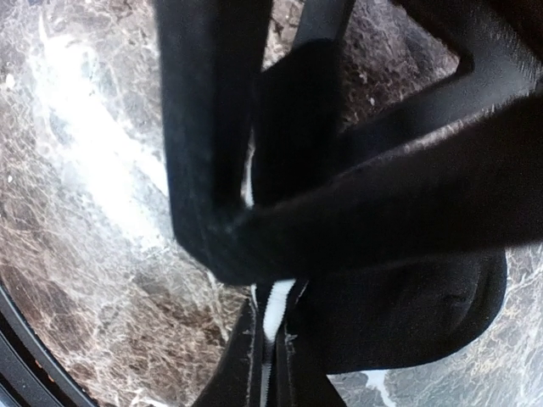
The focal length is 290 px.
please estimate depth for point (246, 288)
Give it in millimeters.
About 92 mm from the camera.
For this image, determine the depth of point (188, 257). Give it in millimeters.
87 mm from the camera.
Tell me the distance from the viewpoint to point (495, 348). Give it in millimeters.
Around 127 mm.
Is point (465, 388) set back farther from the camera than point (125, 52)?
Yep.
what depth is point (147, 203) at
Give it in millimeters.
Roughly 82 mm from the viewpoint.
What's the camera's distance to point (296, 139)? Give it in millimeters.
Estimated at 70 mm.
